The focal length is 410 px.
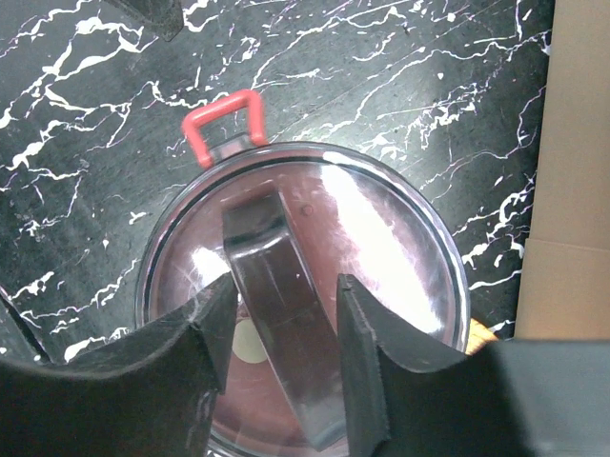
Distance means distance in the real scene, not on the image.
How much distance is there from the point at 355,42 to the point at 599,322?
0.271 metres

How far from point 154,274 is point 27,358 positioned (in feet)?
0.901

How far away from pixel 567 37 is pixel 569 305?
20.4 centimetres

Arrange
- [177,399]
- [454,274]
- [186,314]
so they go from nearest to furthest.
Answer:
[177,399], [186,314], [454,274]

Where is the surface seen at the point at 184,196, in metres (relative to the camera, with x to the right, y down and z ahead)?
(-0.050, -0.013, 0.171)

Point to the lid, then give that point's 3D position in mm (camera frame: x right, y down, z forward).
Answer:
(379, 228), at (31, 0, 170)

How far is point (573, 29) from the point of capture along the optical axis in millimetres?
309

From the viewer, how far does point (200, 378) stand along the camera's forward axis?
0.079 m

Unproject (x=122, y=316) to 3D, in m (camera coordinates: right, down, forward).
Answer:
(-0.157, 0.076, 0.355)

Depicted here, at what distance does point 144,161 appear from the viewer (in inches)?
13.65

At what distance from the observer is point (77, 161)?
346mm

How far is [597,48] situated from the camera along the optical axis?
10.93 inches

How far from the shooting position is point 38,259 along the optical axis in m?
0.350

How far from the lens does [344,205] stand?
0.170 meters

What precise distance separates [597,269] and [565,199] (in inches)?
2.50

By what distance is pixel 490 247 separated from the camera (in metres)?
0.358

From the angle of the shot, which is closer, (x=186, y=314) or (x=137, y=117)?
(x=186, y=314)

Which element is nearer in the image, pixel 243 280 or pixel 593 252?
pixel 243 280
